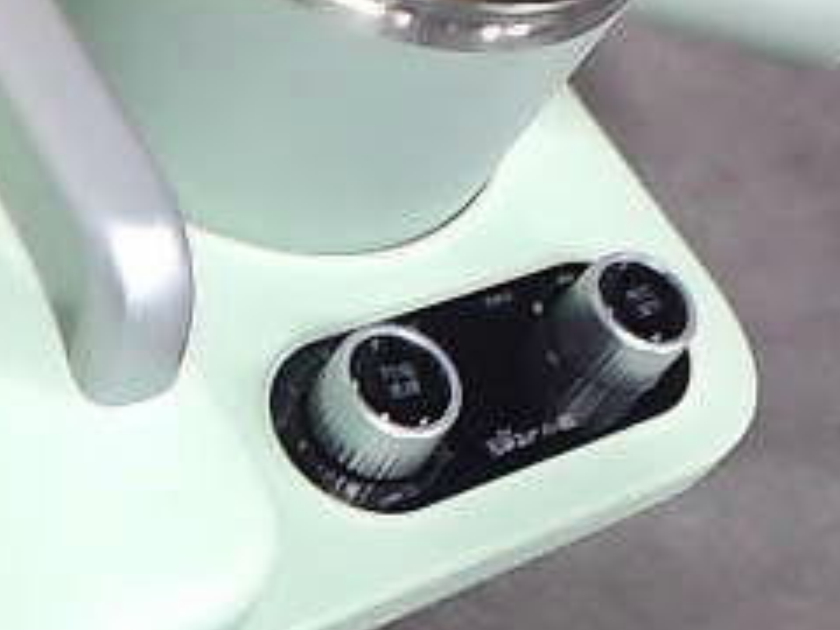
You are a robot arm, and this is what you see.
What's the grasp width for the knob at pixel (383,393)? ~3.3 cm
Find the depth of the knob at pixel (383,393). ~37.4 cm
